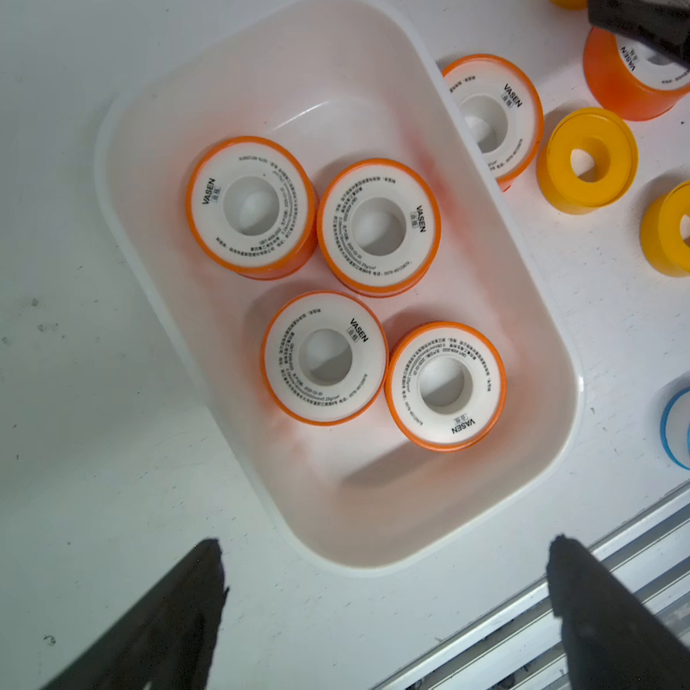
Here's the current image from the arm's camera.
> how far to strafe and how far to raise or lower to aim at the white box located at (307, 90)
(in cm)
5.4 cm to the left, then 10.8 cm up
> How far forward until the jaws are level with the white box located at (307, 90) in cm?
20.1 cm
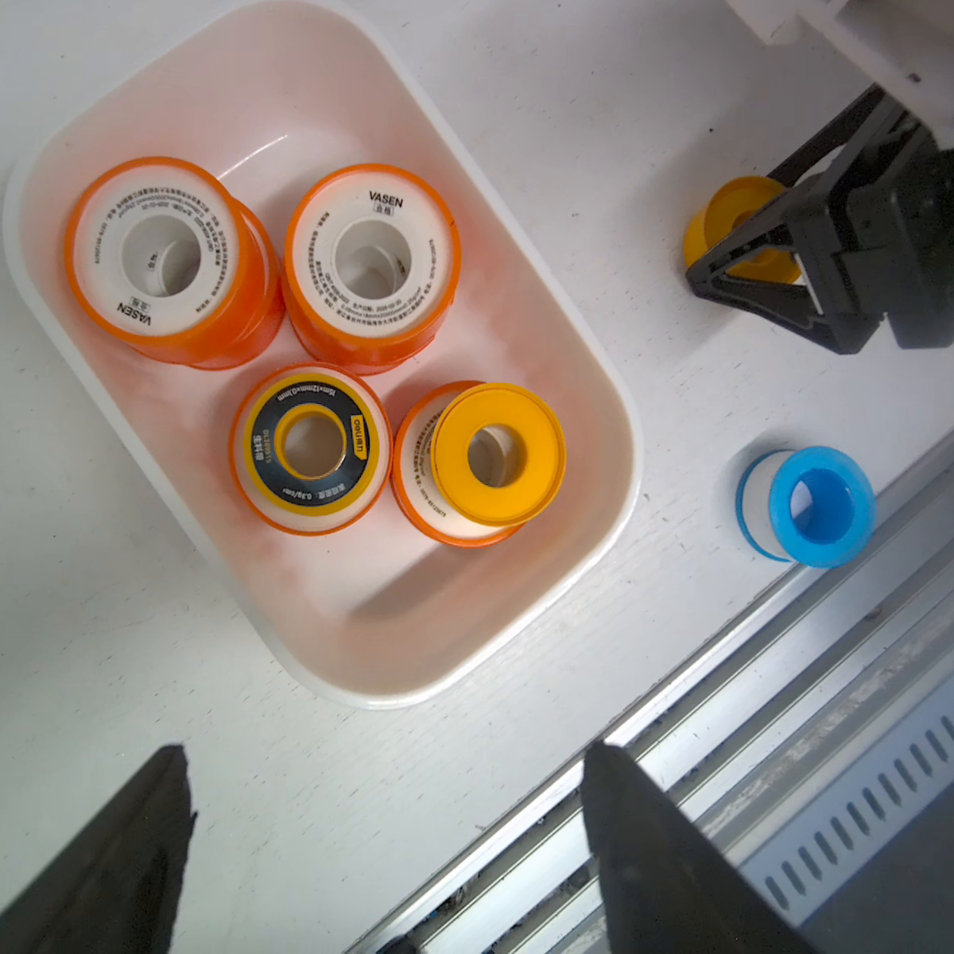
> How far forward until the jaws are level with the black label located at (312, 447) in cm?
14.7 cm
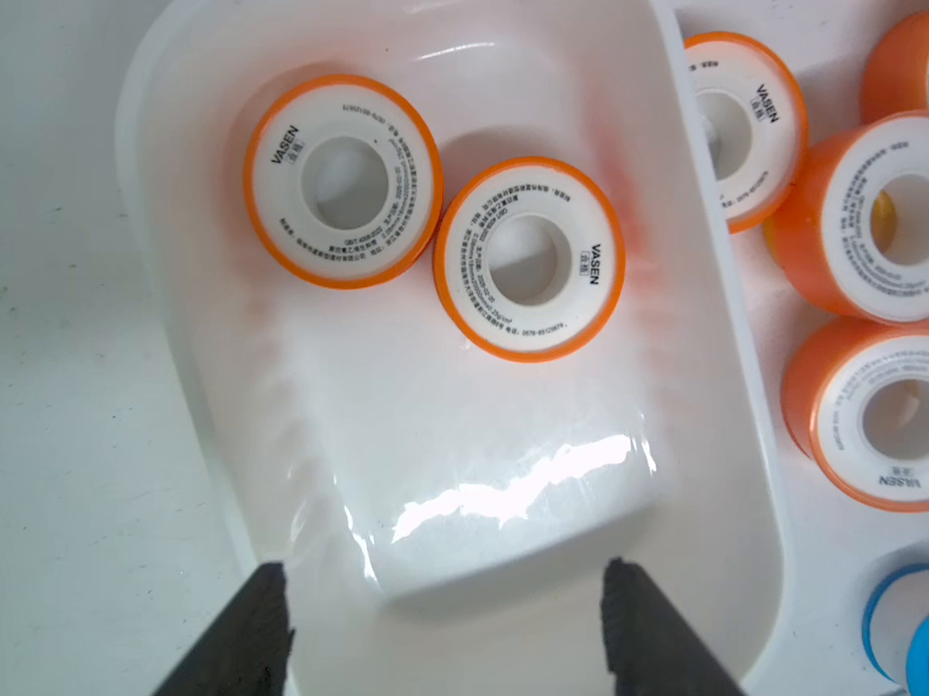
> How far forward until the jaws are level with the shallow white plastic storage box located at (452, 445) in cm?
10.7 cm
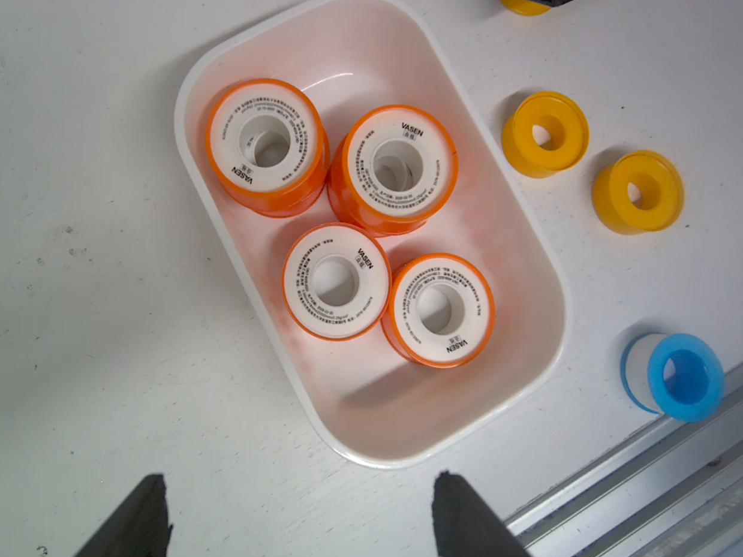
> How far forward until the jaws are level with the white storage box located at (532, 262) in cm?
15.4 cm
